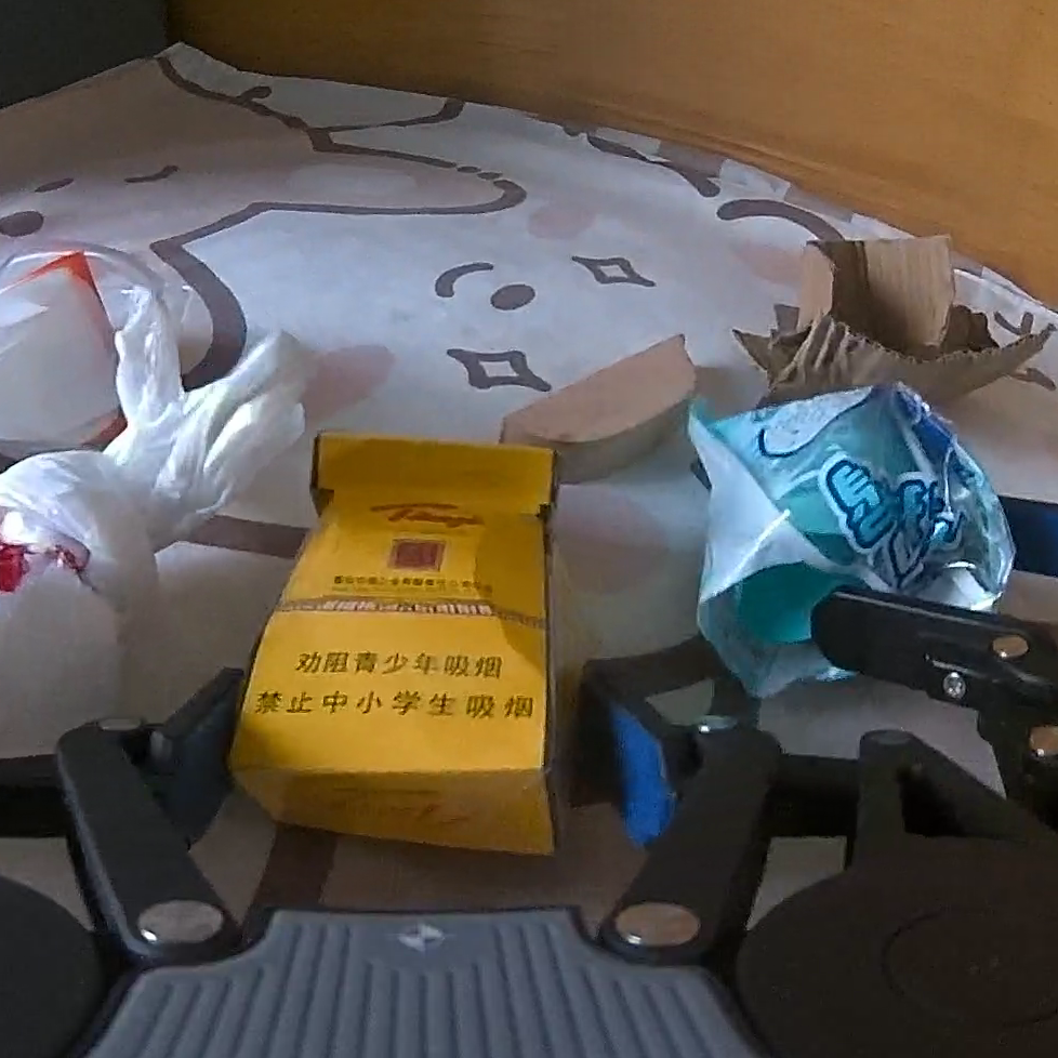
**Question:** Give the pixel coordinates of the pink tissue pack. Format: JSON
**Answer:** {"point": null}

